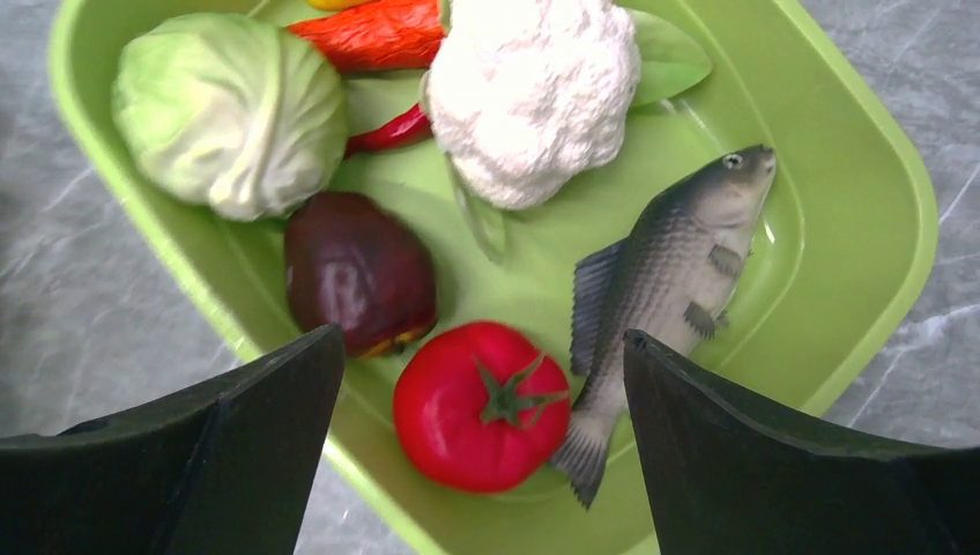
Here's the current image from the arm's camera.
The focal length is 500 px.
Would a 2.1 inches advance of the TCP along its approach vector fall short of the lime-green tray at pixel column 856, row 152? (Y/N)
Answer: Y.
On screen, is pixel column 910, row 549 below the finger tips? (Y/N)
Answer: Y.
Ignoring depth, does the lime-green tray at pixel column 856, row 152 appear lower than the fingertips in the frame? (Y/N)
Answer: N.
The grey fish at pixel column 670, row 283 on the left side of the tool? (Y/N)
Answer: N.
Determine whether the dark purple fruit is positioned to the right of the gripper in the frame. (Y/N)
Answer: N.
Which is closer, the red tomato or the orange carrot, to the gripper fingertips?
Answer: red tomato
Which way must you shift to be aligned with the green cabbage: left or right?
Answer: left
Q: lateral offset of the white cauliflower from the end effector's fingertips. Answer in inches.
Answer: right 0.7
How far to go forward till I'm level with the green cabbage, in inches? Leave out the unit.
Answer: 3.9
